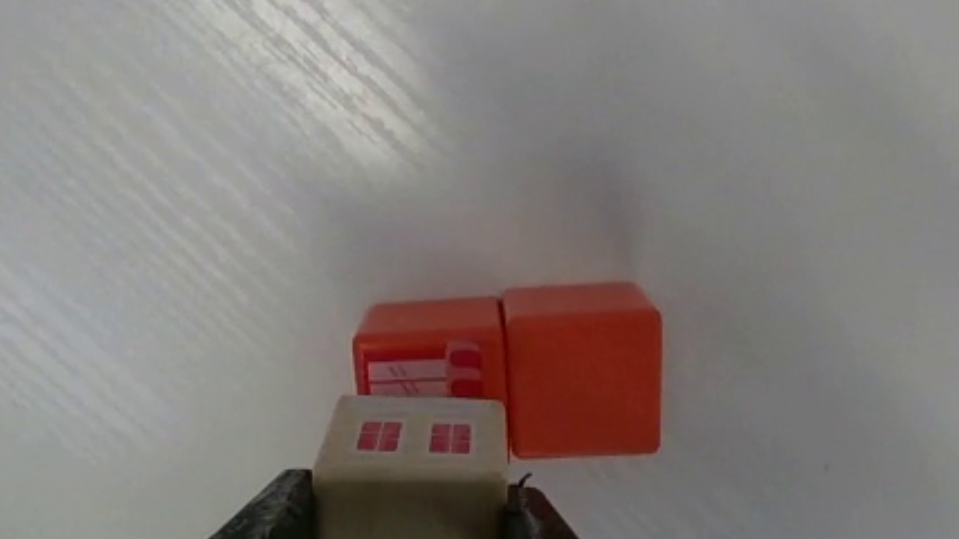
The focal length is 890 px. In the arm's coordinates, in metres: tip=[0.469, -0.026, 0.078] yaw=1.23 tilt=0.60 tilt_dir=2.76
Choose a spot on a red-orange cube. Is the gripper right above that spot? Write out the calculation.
Red-orange cube: at (585, 342)
Where the gripper would land: (411, 499)
Offset right in the picture ≈ 0.033 m
Offset up in the picture ≈ 0.020 m
Picture right, in the arm's axes = (cos(yaw), sin(yaw)) = (cos(1.23), sin(1.23)) = (0.334, 0.942)
Picture up, in the arm's axes = (-sin(yaw), cos(yaw)) = (-0.942, 0.334)
Move = offset right * picture right + offset up * picture up = 0.033 * (0.334, 0.942) + 0.020 * (-0.942, 0.334) = (-0.008, 0.038) m
New position = tip + move = (0.469, -0.026) + (-0.008, 0.038) = (0.461, 0.012) m
Length of the move = sqrt((-0.008)^2 + 0.038^2) = 0.039 m
Lined up (within 0.02 m)? 0.039 >= 0.02, so no
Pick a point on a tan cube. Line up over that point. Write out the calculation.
Tan cube: at (409, 477)
Where the gripper would land: (411, 499)
Offset right in the picture ≈ 0.000 m
Offset up in the picture ≈ 0.009 m
Picture right, in the arm's axes = (cos(yaw), sin(yaw)) = (cos(1.23), sin(1.23)) = (0.334, 0.942)
Picture up, in the arm's axes = (-sin(yaw), cos(yaw)) = (-0.942, 0.334)
Move = offset right * picture right + offset up * picture up = 0.000 * (0.334, 0.942) + 0.009 * (-0.942, 0.334) = (-0.008, 0.003) m
New position = tip + move = (0.469, -0.026) + (-0.008, 0.003) = (0.461, -0.023) m
Length of the move = sqrt((-0.008)^2 + 0.003^2) = 0.009 m
Lined up before moving (within 0.02 m)? 0.009 < 0.02, so yes
